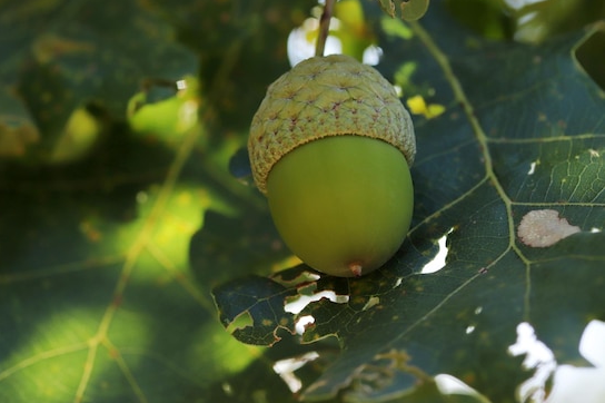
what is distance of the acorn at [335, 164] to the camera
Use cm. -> 14.0
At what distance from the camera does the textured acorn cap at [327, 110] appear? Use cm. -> 14.4
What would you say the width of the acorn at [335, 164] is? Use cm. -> 1.8
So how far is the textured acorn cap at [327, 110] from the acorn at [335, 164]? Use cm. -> 0.7
